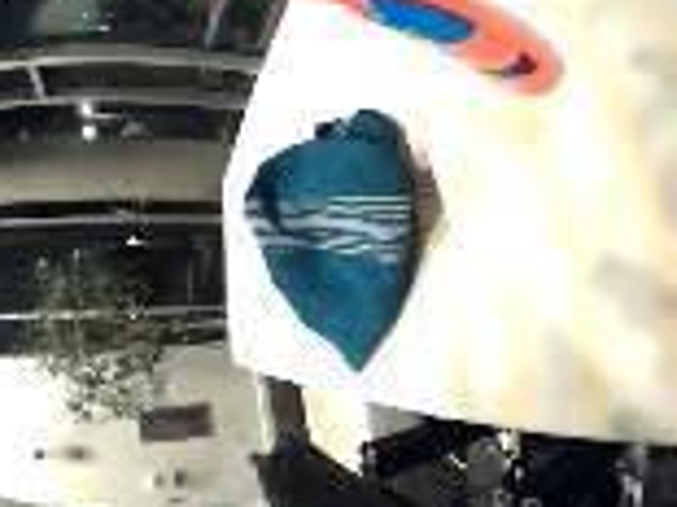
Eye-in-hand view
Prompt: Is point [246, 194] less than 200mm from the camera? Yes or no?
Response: no

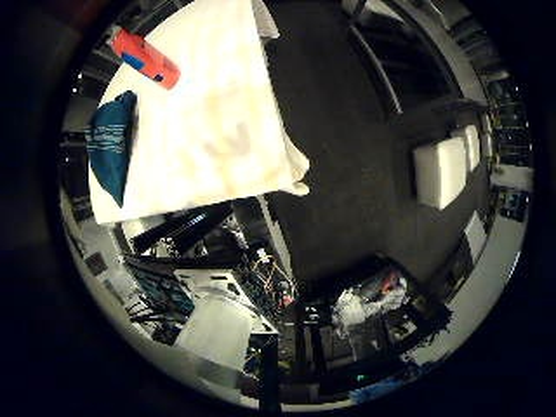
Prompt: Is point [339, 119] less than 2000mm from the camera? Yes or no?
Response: yes

